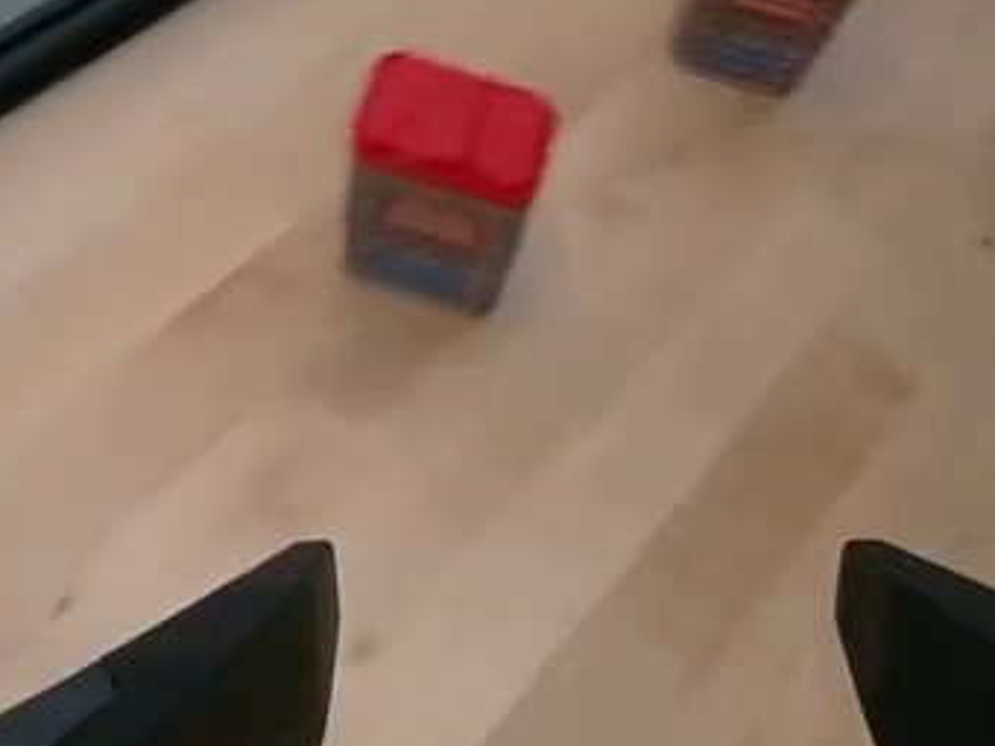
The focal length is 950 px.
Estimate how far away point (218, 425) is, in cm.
34.2
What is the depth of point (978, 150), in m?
0.466
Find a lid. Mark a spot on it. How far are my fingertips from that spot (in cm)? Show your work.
Where the fingertips would meet: pixel (581, 596), depth ≈ 11.0 cm
Lid: pixel (457, 130), depth ≈ 31.1 cm
Forward = object depth − fingertip depth = 31.1 − 11.0 = 20.1 cm
Right of the fingertips ≈ -2.2 cm
Down from the fingertips ≈ -11.8 cm
Straight-line distance = √(forward² + right² + down²) = √(20.1² + (-2.2)² + (-11.8)²) = 23.4 cm
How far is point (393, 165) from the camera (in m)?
0.307
